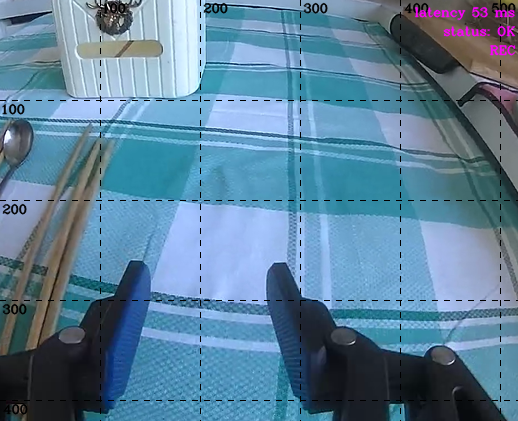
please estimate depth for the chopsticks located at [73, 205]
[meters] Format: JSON {"value_m": 0.219}
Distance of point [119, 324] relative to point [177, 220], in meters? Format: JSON {"value_m": 0.147}
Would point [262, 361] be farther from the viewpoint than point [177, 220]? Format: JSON {"value": false}
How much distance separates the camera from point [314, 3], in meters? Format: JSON {"value_m": 0.658}
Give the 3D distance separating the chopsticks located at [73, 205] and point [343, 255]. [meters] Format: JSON {"value_m": 0.188}
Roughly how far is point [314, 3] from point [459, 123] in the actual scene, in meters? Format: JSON {"value_m": 0.478}
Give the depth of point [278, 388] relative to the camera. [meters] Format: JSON {"value_m": 0.153}
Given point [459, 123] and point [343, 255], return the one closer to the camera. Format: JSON {"value": "point [343, 255]"}
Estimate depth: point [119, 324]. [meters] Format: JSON {"value_m": 0.081}
